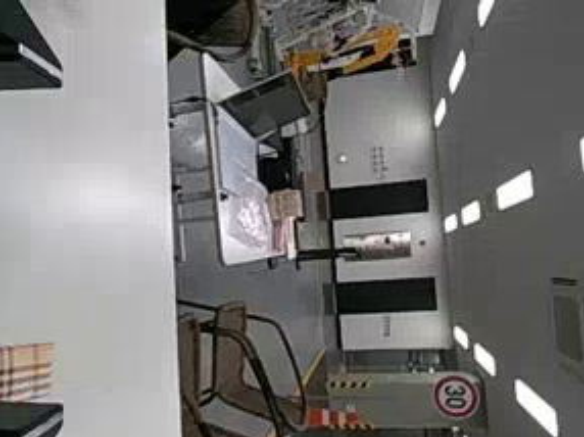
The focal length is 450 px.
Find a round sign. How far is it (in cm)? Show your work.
Location: (456, 393)
Endpoints: (435, 397), (478, 397)
Apparent size = 478 − 435 = 43 px
Actual size ≈ 42.3 cm
Depth = focal length × actual size / apparent size = 450 × 42.3 / 43 = 442.7 cm
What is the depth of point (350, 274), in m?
10.36
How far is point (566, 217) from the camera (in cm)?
376.7
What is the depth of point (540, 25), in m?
4.03
